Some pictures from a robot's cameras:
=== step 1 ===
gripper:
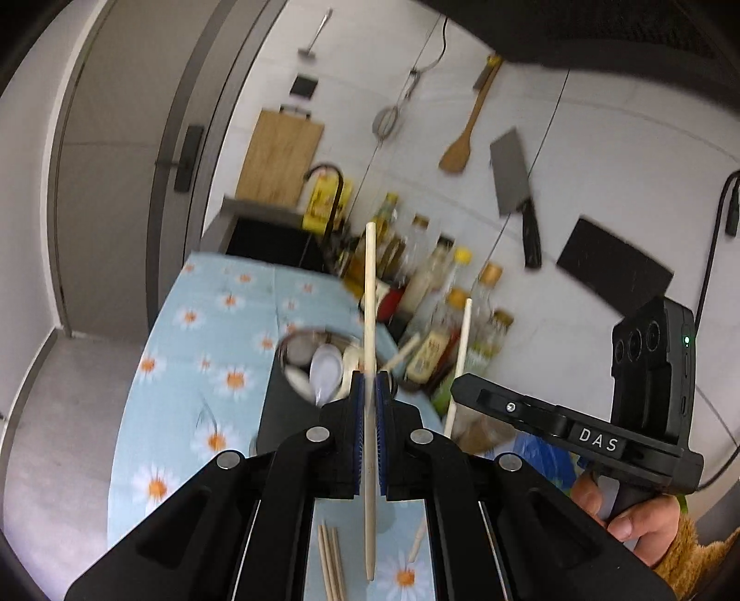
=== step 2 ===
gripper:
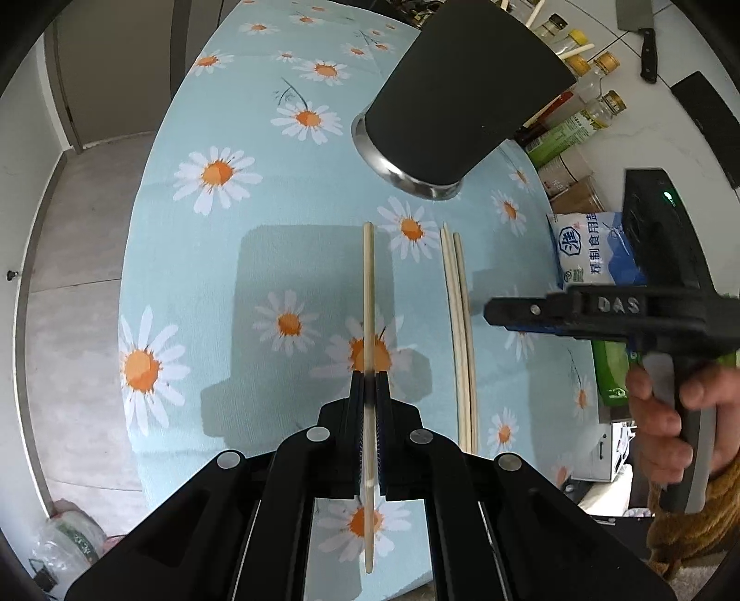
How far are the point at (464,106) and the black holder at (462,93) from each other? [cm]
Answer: 1.0
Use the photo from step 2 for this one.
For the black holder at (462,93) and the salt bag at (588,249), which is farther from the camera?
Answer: salt bag
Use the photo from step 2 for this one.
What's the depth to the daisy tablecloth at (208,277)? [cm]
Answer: 14.3
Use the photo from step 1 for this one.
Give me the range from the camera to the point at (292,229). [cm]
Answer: 104.8
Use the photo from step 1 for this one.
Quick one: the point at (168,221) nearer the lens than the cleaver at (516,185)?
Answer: No
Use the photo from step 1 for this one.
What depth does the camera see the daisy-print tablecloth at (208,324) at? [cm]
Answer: 43.2
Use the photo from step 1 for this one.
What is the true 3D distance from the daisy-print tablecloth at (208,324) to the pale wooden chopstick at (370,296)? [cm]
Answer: 40.7
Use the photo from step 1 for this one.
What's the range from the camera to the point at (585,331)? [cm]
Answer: 31.3
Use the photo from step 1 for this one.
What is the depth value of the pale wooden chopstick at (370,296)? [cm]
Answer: 13.7
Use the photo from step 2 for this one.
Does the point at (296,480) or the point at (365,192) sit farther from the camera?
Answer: point at (365,192)
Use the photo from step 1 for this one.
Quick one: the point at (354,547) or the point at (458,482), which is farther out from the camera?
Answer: point at (354,547)
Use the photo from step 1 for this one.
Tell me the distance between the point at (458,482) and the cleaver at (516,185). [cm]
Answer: 51.3
